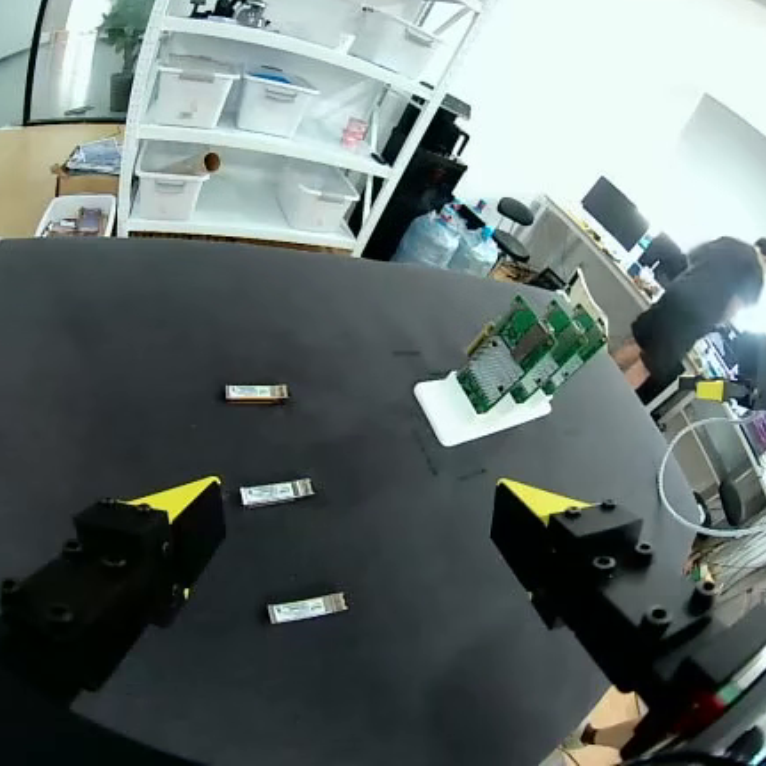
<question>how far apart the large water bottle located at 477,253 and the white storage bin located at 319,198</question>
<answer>88.9 cm.</answer>
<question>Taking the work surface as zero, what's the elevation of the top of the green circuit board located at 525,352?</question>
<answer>15.2 cm.</answer>
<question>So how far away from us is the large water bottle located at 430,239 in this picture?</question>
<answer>181.6 cm.</answer>
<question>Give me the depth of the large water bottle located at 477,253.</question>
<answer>189.0 cm.</answer>
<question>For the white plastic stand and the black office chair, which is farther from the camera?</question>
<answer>The black office chair.</answer>
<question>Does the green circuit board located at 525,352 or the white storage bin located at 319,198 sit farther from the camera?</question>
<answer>The white storage bin.</answer>
